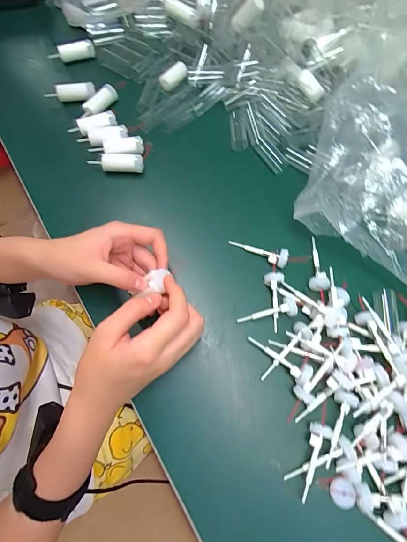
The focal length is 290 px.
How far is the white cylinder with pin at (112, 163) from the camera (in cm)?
36.5
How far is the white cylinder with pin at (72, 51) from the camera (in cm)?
43.0
